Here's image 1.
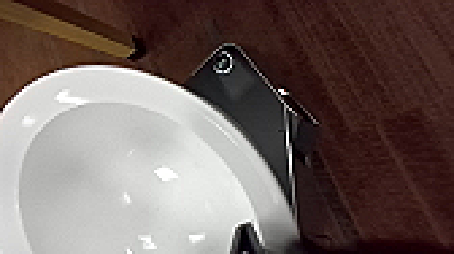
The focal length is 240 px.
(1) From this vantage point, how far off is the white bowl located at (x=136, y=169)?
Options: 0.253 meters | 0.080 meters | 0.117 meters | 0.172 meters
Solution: 0.172 meters
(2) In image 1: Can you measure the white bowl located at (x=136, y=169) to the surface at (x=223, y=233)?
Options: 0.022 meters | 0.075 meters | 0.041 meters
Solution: 0.075 meters
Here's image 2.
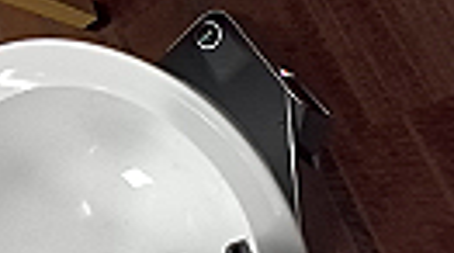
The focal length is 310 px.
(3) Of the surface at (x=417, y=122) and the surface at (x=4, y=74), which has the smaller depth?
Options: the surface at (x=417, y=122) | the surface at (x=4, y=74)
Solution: the surface at (x=4, y=74)
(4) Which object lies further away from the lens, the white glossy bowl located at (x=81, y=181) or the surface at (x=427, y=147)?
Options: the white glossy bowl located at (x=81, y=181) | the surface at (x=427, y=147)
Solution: the surface at (x=427, y=147)
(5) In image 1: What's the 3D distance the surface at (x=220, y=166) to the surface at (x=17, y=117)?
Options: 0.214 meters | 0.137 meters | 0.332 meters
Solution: 0.137 meters
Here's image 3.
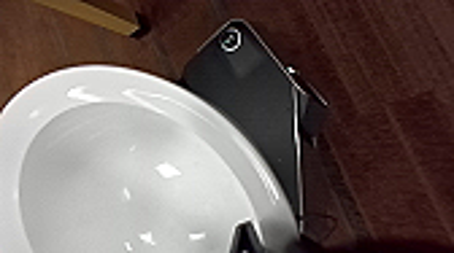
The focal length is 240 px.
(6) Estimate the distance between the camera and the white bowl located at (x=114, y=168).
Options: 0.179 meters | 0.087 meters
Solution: 0.179 meters
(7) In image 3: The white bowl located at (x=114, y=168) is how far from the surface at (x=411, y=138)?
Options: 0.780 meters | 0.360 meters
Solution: 0.780 meters
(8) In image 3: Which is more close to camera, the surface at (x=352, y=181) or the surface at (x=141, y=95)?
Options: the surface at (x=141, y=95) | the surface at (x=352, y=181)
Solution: the surface at (x=141, y=95)
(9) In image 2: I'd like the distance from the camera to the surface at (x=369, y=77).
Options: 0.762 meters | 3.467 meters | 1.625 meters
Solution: 0.762 meters
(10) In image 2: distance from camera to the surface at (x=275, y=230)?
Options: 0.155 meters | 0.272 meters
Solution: 0.155 meters
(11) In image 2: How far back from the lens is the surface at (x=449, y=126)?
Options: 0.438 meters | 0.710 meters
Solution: 0.710 meters
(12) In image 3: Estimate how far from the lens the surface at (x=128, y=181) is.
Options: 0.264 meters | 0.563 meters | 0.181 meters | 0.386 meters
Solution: 0.181 meters
